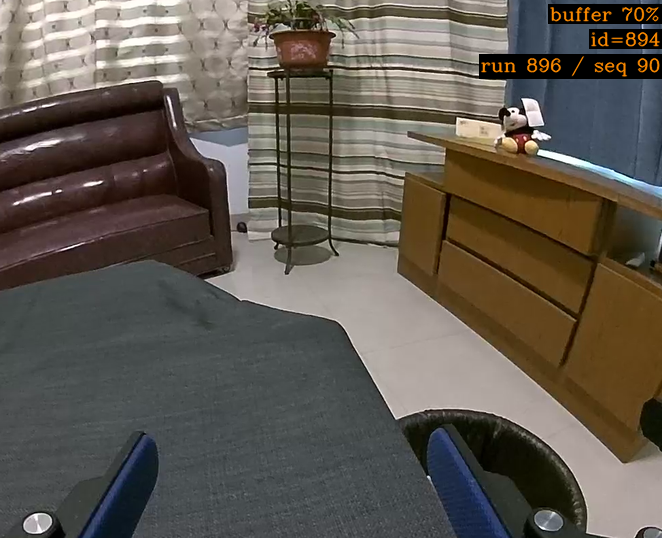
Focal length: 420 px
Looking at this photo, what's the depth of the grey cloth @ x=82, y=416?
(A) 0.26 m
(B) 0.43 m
A
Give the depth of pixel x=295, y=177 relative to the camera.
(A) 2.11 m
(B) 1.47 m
A
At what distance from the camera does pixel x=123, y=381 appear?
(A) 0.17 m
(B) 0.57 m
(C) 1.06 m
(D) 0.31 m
D
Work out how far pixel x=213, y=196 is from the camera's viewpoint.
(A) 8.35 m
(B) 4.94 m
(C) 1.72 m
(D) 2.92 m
C
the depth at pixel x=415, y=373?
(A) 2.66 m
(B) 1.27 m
B
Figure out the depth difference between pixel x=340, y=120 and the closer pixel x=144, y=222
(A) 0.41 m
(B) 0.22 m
A
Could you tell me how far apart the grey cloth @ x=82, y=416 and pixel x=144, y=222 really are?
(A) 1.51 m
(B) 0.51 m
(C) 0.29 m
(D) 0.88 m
A
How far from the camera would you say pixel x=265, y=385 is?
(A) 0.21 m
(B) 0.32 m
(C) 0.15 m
B
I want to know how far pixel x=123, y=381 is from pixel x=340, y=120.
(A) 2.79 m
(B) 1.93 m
B
